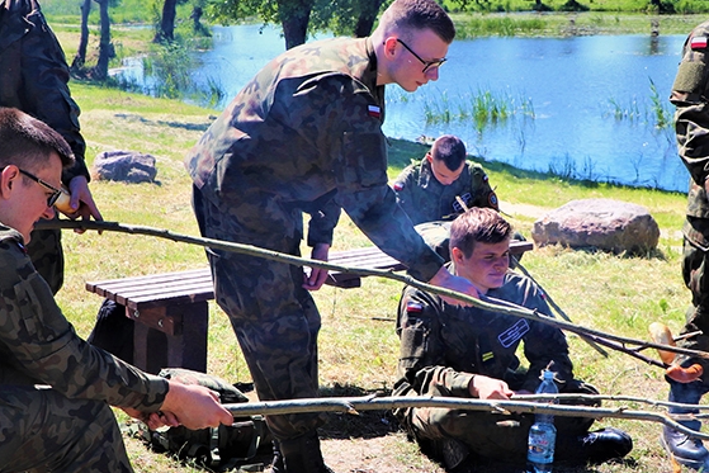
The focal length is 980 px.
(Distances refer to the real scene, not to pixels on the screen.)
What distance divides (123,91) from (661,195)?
54.3ft

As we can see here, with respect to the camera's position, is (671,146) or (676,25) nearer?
(671,146)

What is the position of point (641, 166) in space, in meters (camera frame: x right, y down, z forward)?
(5.04, -1.23, 17.06)

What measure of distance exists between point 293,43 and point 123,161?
29.2 ft

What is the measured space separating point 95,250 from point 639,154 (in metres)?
12.2

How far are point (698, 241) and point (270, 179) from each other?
2172 millimetres

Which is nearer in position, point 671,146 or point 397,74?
point 397,74

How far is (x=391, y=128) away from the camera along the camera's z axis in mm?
20816

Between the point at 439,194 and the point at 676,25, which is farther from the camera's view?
the point at 676,25

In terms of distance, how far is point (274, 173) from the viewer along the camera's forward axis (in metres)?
3.96

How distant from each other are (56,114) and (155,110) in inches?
687

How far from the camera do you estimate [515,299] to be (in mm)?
4893

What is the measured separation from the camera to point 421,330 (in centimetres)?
466

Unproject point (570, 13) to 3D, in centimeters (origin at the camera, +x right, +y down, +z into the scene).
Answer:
(1215, -1257, 5522)

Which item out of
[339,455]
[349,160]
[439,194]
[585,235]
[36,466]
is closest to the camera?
[36,466]

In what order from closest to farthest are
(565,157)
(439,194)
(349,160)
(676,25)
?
(349,160) < (439,194) < (565,157) < (676,25)

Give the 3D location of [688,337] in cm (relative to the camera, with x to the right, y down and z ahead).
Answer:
(163, 50, 470)

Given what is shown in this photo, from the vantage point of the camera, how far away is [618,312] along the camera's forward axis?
719 centimetres

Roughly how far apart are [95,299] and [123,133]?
10.0 meters

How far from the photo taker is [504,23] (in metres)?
45.2

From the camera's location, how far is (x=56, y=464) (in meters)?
2.89

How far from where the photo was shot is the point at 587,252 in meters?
9.11

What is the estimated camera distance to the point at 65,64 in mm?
4181
